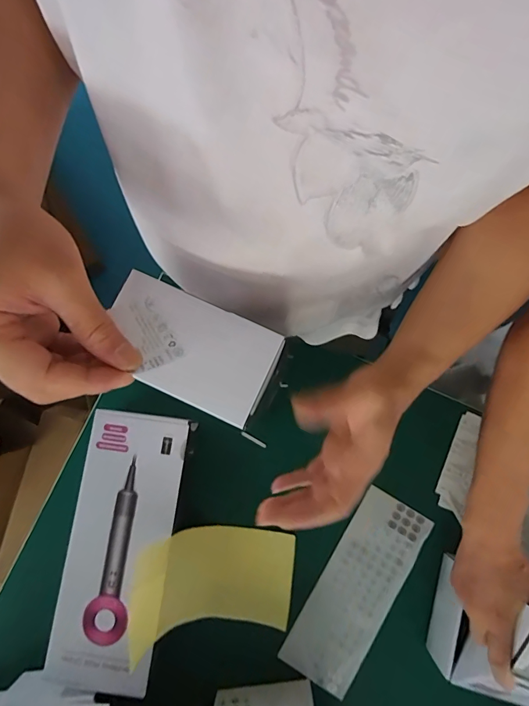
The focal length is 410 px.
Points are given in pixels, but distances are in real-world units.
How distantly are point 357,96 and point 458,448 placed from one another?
58.4 cm

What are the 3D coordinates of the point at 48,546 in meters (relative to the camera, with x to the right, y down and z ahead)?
(-0.334, 0.299, 0.630)

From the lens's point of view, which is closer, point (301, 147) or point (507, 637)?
point (301, 147)

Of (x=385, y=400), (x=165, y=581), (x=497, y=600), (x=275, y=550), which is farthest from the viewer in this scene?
(x=275, y=550)

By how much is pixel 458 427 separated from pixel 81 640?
0.620 m

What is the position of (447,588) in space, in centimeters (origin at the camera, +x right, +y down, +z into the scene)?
(26.8, 34.3, 59.4)

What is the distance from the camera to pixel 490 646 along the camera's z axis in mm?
427

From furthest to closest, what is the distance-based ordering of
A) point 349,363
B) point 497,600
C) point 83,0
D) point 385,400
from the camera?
point 349,363, point 497,600, point 385,400, point 83,0

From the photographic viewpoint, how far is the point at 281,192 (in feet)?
0.891

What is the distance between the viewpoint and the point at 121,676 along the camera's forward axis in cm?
52.4

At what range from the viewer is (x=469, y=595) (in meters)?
0.438

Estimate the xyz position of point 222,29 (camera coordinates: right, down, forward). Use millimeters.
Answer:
(-21, -159, 201)

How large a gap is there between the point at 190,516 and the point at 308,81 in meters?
0.557

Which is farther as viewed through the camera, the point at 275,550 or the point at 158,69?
the point at 275,550

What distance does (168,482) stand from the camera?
0.567 metres

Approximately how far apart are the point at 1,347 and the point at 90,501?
424 mm

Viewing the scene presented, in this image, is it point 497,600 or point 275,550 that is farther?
point 275,550

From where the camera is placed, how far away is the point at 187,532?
1.875 ft

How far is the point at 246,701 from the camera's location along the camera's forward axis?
551 millimetres

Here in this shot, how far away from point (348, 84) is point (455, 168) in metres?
0.081

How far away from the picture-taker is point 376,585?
61.5 centimetres

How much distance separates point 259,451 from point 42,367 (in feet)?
1.537

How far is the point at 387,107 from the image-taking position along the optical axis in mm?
208
